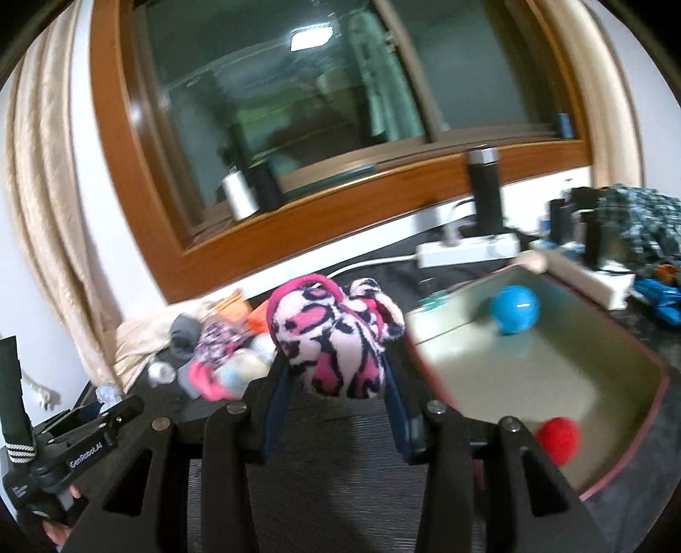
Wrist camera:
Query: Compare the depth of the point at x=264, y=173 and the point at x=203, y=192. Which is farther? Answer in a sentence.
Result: The point at x=203, y=192 is the farther one.
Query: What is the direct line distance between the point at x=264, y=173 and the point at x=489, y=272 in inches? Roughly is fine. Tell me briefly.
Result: Looks like 18 inches.
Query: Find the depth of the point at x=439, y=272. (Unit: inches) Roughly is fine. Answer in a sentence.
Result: It's about 17 inches away.
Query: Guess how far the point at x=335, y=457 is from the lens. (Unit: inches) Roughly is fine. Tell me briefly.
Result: Roughly 8 inches.
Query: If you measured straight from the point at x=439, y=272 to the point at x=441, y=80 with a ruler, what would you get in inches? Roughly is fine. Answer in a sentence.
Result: My estimate is 26 inches.
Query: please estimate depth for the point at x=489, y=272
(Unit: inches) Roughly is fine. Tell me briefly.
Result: Approximately 15 inches.
